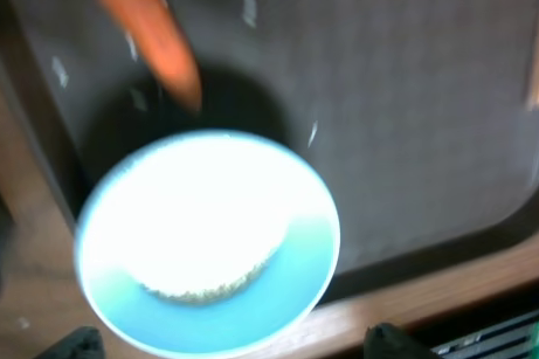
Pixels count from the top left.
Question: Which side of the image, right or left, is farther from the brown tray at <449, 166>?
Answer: left

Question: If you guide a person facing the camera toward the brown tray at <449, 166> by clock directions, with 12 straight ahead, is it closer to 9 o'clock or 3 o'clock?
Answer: 9 o'clock

